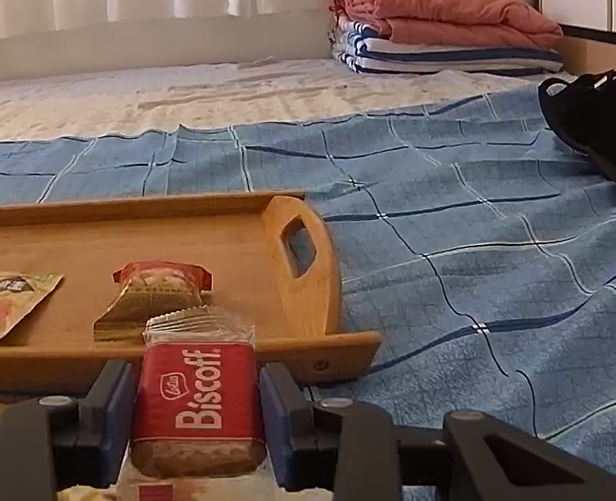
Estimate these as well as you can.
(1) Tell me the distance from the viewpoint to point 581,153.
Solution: Estimated at 63.7 cm.
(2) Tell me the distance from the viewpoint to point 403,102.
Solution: Estimated at 104.1 cm.
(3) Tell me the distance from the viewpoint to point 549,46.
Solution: Estimated at 137.2 cm.
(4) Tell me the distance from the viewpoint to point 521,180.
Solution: Estimated at 59.8 cm.
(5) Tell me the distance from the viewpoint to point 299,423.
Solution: Estimated at 9.9 cm.
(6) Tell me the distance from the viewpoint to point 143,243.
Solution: Estimated at 45.1 cm.
